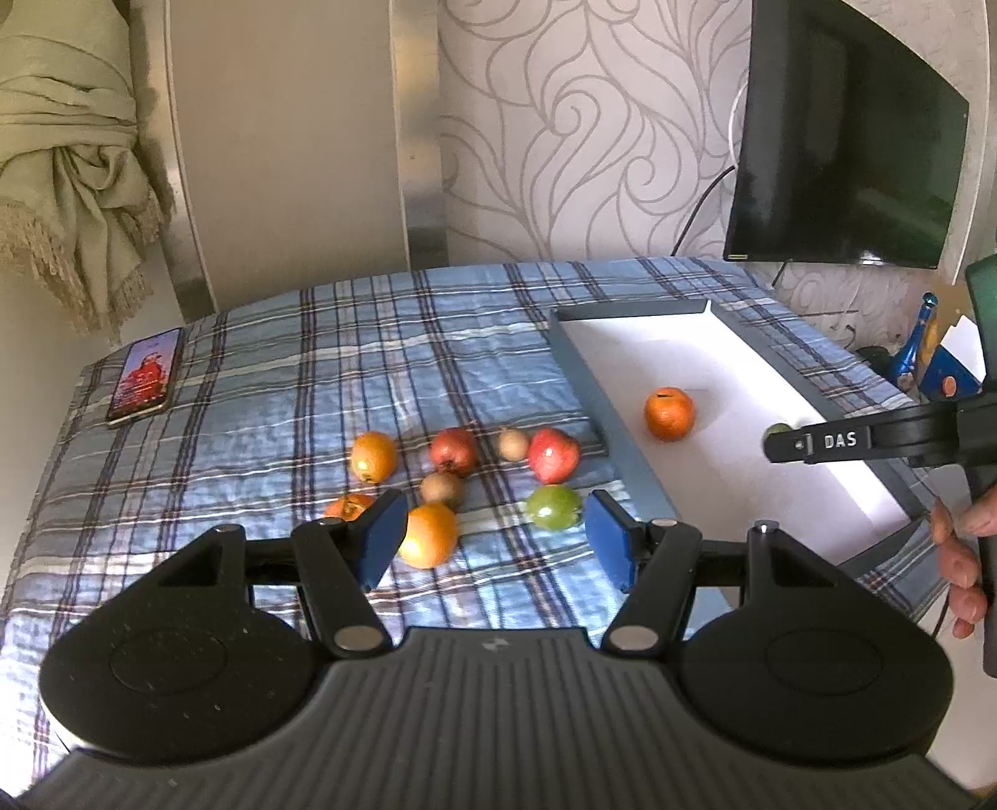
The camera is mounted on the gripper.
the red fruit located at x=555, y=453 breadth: 3.2cm
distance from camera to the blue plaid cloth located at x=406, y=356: 41.9cm
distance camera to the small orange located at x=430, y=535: 23.6cm
